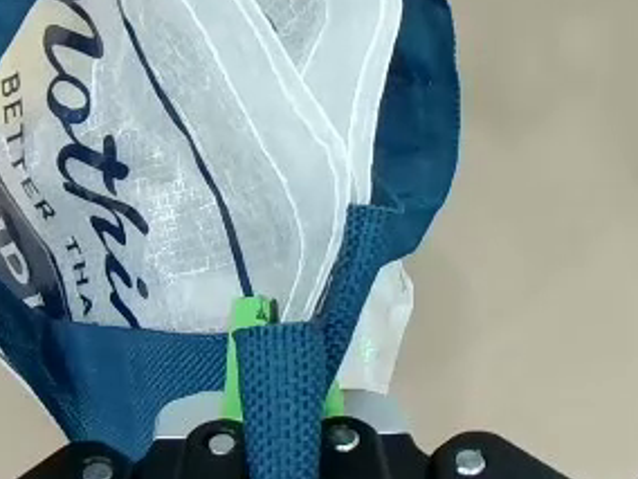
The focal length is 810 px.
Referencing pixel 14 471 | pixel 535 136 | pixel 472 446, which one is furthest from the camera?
pixel 535 136

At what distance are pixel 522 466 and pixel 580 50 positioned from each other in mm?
368

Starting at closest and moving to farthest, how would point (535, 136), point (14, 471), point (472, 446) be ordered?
point (472, 446) < point (14, 471) < point (535, 136)

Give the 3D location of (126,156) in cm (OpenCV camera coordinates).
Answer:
(-3.5, -1.5, 14.4)

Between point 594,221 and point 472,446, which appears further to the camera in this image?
point 594,221

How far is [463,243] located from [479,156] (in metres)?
0.046

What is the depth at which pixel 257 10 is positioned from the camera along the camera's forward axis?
0.121 metres

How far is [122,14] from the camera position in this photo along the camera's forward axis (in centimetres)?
13.2

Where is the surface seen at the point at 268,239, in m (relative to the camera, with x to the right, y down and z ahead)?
(-0.008, 0.000, 0.132)

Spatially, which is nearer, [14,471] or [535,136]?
[14,471]

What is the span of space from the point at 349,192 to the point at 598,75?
355mm

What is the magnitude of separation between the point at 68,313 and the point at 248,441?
0.077m

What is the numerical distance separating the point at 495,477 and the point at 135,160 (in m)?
0.082

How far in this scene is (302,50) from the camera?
125 mm

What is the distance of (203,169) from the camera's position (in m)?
0.135

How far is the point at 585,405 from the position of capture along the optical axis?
0.442 metres

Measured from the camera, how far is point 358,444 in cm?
11.4

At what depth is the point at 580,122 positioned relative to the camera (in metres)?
0.432

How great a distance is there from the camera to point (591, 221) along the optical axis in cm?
43.7

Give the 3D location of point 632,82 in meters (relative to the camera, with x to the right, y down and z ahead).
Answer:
(0.181, -0.088, 0.440)

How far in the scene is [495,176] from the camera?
421mm

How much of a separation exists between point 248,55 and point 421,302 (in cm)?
30.4
